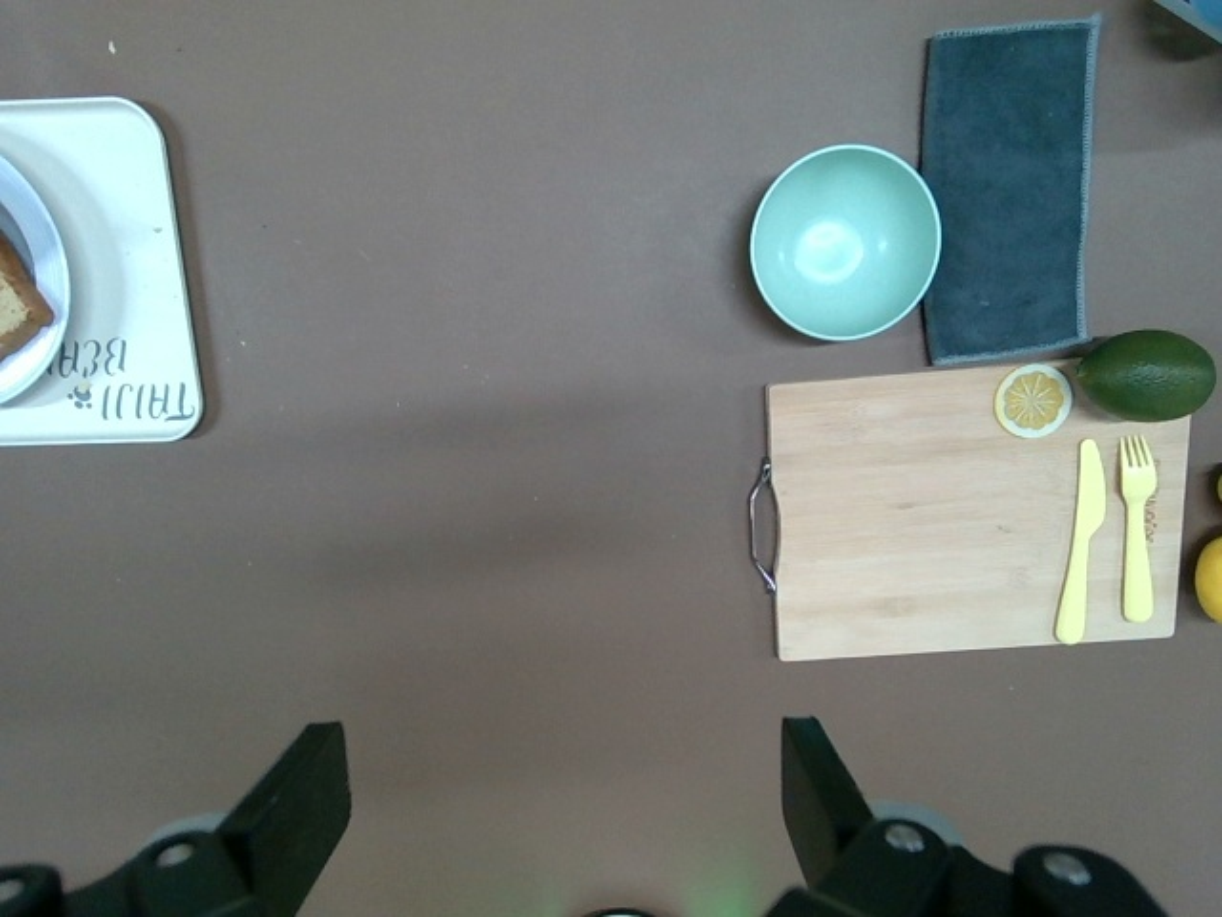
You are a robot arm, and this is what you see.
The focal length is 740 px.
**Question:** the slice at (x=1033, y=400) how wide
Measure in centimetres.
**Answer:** approx. 5.9 centimetres

